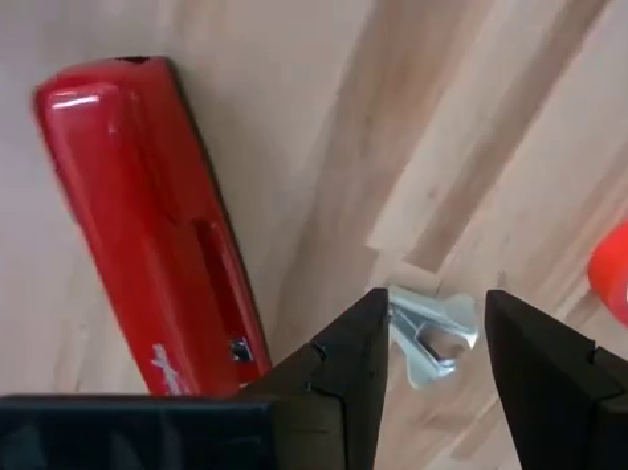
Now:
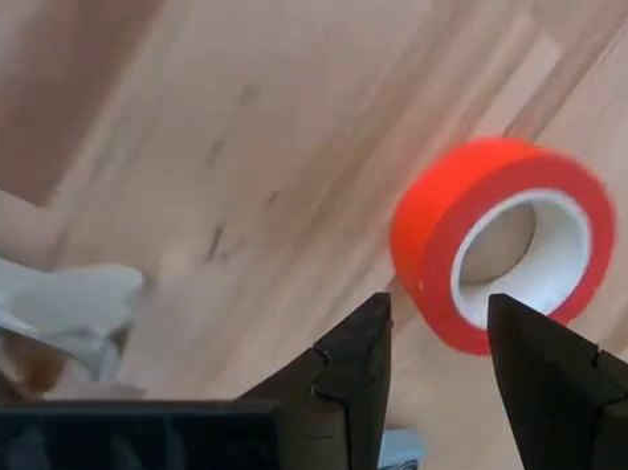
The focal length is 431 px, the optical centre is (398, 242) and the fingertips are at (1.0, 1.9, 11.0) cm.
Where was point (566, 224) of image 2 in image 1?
out of view
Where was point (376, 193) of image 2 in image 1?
[580, 251]
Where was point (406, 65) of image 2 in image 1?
[600, 184]
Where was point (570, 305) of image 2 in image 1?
out of view
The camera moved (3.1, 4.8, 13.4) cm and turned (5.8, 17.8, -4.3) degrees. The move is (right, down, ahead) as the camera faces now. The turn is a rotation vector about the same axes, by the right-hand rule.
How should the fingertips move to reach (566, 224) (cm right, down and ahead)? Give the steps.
Match in image 1: out of view, so can't triangulate
Depth by eye ≈ 13.3 cm
Right of the camera = (x - centre x) * depth / focal length = (566 - 398) * 13.3 / 431 = 5.2 cm
Down from the camera = (y - centre y) * depth / focal length = (224 - 242) * 13.3 / 431 = -0.6 cm
Offset = (right, down, depth) - fingertips = (5.2, -0.6, 13.3) - (1.0, 1.9, 11.0) = (4.2, -2.5, 2.3) cm
Would closing now pinch that exact spot? no
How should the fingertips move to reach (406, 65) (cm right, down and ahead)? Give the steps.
Match in image 1: (600, 184)
Lens distortion: small
Corrected for the turn = (600, 184) rotated by (-5.8, -17.8, 4.3) degrees = (454, 240)
Parallax in y = 240 - 65 = 175 px
Pixels from centre = 240 - 242 = -2 px
Depth = (focal length * move down - pixels from centre * move ahead) / parallax = (431 * 4.8 - (-2) * 13.4) / 175 = (2068.8 - (-26.8)) / 175 = 2095.6 / 175 = 12.0 cm
Right of the camera = (x - centre x) * depth / focal length = (406 - 398) * 12.0 / 431 = 0.2 cm
Down from the camera = (y - centre y) * depth / focal length = (65 - 242) * 12.0 / 431 = -4.9 cm
Offset = (right, down, depth) - fingertips = (0.2, -4.9, 12.0) - (1.0, 1.9, 11.0) = (-0.8, -6.8, 1.0) cm
Would closing now pinch that exact spot? no
